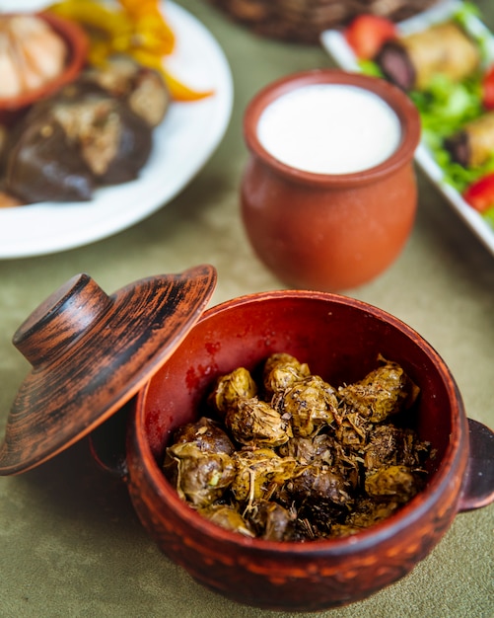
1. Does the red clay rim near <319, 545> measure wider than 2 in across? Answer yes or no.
Yes
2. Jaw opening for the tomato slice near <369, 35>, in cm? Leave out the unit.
3.2
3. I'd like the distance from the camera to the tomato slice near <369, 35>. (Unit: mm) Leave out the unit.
670
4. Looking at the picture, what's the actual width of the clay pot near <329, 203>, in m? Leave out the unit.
0.088
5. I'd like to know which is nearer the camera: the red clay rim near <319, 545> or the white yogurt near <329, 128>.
red clay rim
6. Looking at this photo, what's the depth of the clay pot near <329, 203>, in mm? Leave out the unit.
498
